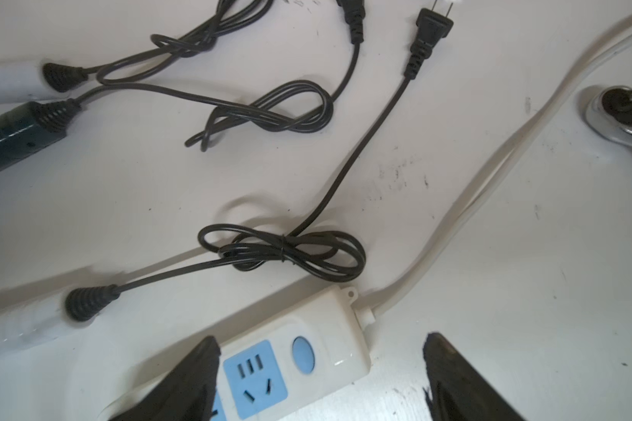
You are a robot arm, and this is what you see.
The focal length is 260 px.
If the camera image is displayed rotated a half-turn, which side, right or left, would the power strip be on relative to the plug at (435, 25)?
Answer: right
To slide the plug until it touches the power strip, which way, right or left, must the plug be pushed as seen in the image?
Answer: left
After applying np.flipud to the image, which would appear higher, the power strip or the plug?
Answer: the power strip
